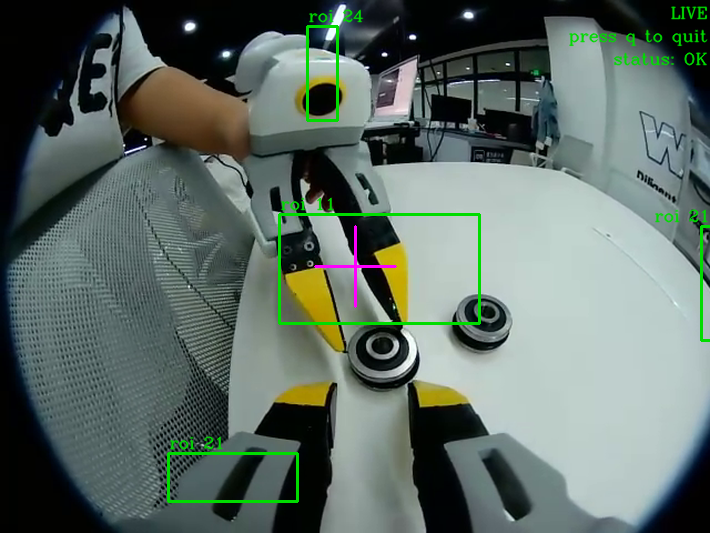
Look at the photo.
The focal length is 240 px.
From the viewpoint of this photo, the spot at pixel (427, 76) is 3.133 m away.
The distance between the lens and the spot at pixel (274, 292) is 0.210 m.
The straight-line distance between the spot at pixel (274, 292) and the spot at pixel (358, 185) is 0.128 m.
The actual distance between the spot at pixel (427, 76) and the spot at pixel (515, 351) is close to 4.902 m.
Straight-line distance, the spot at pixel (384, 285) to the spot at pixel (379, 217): 0.043 m.
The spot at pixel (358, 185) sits 0.144 m from the camera.
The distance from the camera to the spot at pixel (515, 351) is 0.138 m.
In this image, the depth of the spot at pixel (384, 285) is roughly 0.139 m.
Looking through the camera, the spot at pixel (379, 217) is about 0.143 m away.
